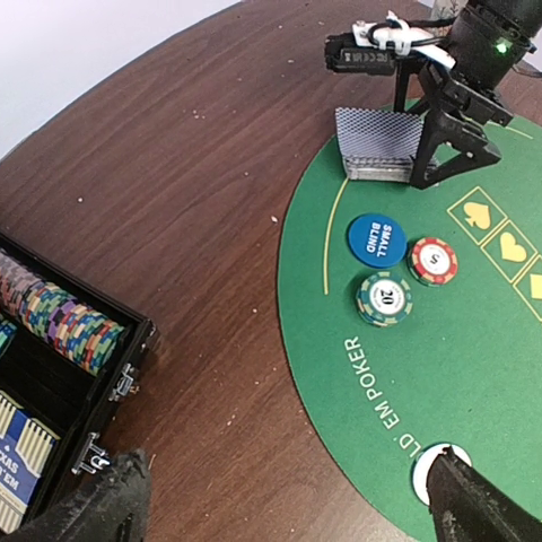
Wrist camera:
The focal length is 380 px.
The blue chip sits 23.4 cm from the gripper's fingertips.
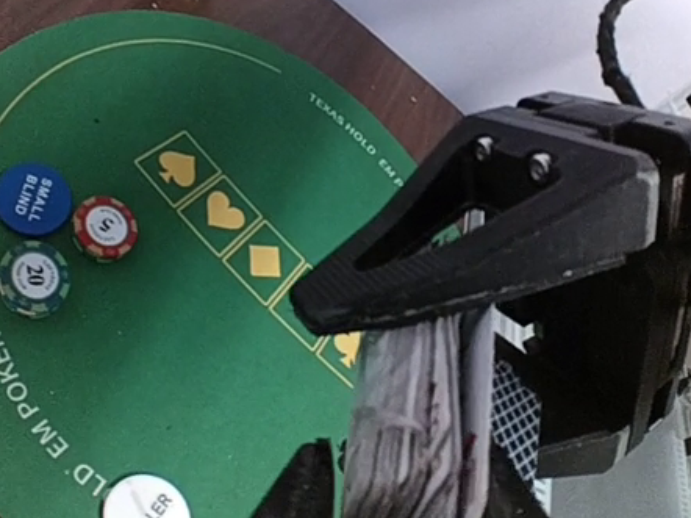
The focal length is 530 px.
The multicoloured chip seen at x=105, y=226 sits 25.5 cm from the gripper's fingertips.
